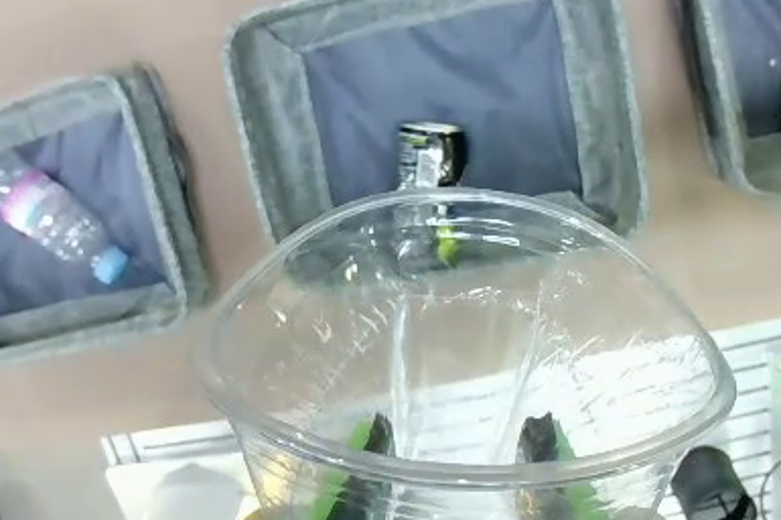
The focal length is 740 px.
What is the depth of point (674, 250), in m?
0.606
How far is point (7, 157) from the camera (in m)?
0.605
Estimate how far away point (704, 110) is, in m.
0.554
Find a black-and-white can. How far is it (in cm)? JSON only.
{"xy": [435, 149], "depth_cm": 54.5}
